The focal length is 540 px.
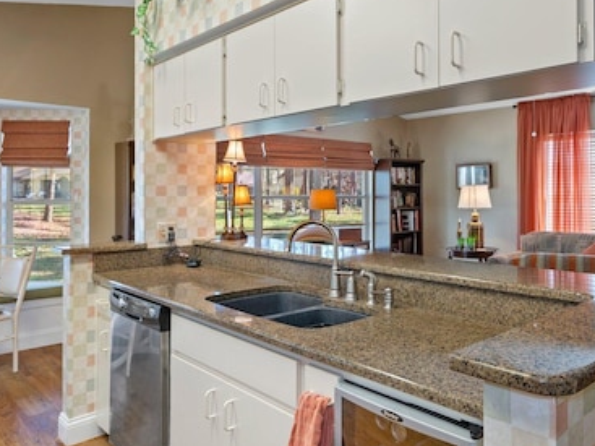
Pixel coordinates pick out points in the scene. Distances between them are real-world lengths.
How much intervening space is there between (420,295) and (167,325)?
3.59 feet

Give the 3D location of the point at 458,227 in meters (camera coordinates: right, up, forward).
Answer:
(2.28, -0.07, 7.43)

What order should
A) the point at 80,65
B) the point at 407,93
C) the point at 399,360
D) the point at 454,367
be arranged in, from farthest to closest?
1. the point at 80,65
2. the point at 407,93
3. the point at 399,360
4. the point at 454,367

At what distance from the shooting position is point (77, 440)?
3.19 metres

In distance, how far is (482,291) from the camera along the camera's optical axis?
192cm

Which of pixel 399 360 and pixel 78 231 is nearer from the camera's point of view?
pixel 399 360

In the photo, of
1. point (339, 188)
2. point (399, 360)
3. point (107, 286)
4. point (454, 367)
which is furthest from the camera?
point (339, 188)

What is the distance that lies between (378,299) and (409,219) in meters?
5.59

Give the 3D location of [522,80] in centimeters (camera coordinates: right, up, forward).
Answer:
(67, 43, 153)

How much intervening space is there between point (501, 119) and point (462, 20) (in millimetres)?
5873

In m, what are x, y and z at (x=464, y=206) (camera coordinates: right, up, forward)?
(2.11, 0.21, 6.59)

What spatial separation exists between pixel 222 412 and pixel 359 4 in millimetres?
1582

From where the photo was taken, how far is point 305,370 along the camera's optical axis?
1678 millimetres

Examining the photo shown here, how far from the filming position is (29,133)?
5.48 m

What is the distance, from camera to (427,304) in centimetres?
212

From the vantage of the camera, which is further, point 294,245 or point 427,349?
point 294,245

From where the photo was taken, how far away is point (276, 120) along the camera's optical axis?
8.32 feet

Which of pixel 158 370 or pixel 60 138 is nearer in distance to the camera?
pixel 158 370

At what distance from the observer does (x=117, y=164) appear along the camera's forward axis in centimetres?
542

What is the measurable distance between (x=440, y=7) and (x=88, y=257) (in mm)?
2479

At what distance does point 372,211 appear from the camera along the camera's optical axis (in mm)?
7723

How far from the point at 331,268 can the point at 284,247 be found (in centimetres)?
67

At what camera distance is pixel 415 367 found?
4.65 ft
